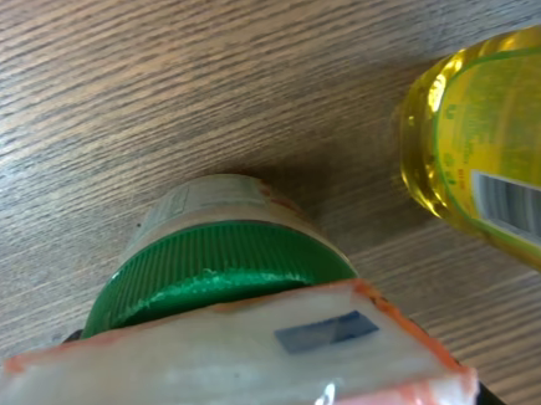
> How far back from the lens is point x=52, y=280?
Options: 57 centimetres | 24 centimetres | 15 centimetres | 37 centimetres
15 centimetres
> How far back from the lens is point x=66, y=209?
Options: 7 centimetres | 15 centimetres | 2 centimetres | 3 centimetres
15 centimetres
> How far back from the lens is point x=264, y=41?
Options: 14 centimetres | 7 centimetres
14 centimetres
